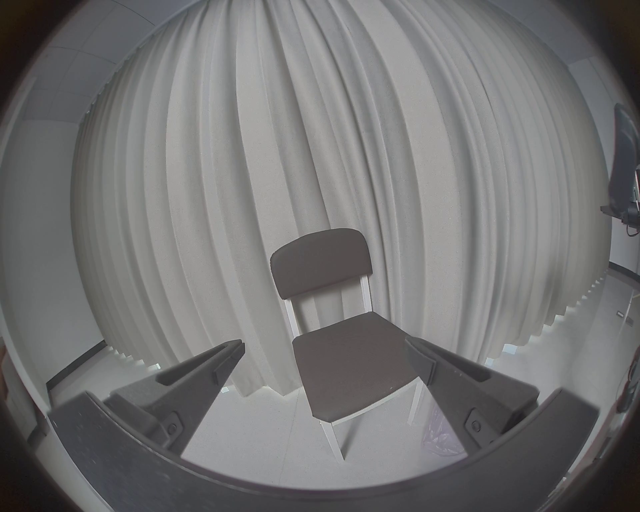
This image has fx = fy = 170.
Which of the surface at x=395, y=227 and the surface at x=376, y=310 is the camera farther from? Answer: surface at x=376, y=310
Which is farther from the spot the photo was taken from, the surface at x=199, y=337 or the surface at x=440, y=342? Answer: surface at x=199, y=337
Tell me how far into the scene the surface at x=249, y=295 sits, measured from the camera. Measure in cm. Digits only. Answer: 65.1
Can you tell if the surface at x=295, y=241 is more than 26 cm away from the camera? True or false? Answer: true
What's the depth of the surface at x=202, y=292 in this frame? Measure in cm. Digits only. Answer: 66.7
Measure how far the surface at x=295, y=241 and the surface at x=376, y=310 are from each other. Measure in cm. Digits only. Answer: 46.5
